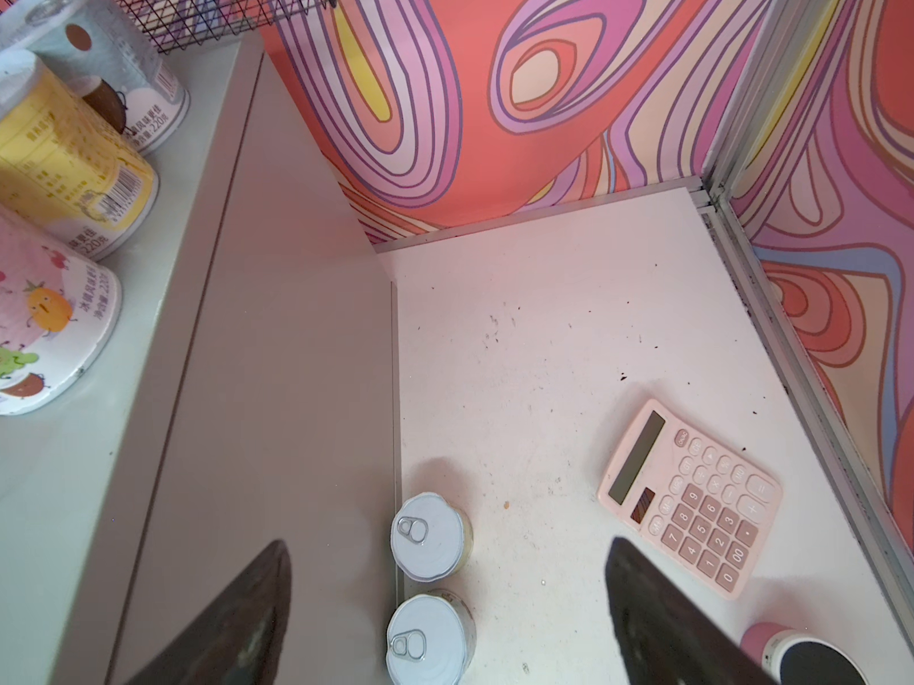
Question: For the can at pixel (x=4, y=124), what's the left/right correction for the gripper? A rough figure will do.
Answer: left by 7 inches

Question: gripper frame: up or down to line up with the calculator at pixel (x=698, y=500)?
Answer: down

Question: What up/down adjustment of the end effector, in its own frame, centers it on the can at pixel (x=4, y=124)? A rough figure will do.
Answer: up by 4 inches

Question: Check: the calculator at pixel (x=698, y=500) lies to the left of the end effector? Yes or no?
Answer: no

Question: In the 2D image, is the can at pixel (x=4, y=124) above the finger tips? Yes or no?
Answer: yes

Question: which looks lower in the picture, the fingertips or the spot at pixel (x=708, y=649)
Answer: the spot at pixel (x=708, y=649)

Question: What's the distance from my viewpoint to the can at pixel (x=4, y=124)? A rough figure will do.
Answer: 6 inches

